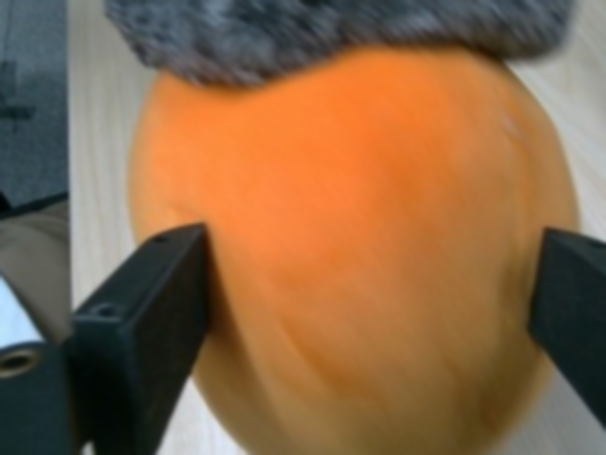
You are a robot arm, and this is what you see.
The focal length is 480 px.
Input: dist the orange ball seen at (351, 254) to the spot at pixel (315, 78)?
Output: ~37 millimetres
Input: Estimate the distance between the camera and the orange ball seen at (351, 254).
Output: ~99 millimetres
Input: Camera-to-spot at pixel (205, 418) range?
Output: ~169 millimetres
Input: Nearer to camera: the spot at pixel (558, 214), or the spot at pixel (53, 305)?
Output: The spot at pixel (558, 214)
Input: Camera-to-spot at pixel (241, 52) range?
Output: ~94 millimetres
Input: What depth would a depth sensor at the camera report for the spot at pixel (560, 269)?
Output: ~84 millimetres
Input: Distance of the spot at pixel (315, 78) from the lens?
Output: ~99 millimetres
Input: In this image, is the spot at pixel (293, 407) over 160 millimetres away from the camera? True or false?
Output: False
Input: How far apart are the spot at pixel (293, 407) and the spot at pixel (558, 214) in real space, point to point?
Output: ~65 millimetres
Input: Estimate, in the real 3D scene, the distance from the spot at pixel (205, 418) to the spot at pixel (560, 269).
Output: ~130 millimetres
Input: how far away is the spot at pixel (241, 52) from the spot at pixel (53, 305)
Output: ~241 millimetres
